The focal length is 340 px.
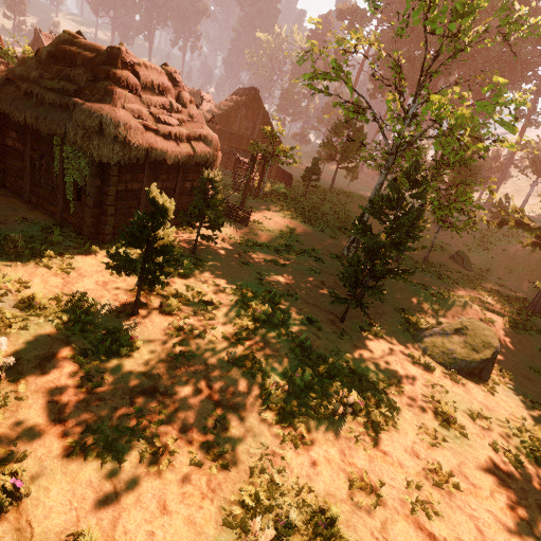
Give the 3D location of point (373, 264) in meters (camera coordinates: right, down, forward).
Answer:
(3.47, -0.22, 11.40)

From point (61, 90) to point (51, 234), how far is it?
5.14 m

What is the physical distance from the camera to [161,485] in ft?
18.9

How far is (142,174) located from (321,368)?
9.93 m

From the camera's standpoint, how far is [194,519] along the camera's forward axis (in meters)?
5.43

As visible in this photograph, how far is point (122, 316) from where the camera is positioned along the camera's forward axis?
9425 millimetres

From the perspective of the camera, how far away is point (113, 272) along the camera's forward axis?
11231 mm

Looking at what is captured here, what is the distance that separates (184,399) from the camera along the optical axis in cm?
755

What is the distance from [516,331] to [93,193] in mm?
18760

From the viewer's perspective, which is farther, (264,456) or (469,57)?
(469,57)

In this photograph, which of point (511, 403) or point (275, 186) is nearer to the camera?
point (511, 403)

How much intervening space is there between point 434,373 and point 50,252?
43.0 ft

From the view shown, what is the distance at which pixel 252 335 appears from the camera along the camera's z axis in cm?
1047

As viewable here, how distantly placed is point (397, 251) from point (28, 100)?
14.8 metres

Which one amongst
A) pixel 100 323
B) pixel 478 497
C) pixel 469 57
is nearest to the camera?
pixel 478 497

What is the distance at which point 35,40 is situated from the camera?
123 ft

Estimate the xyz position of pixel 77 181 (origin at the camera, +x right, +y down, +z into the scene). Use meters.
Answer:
(-7.04, -3.26, 12.48)

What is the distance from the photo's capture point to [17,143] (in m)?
13.5

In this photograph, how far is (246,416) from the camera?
7598 mm

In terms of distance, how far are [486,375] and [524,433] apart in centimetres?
259

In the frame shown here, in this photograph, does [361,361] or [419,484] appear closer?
[419,484]

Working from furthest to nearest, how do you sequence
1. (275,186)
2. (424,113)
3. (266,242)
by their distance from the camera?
(275,186)
(266,242)
(424,113)

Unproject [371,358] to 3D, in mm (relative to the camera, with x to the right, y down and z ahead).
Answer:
(3338, 2907, 11177)
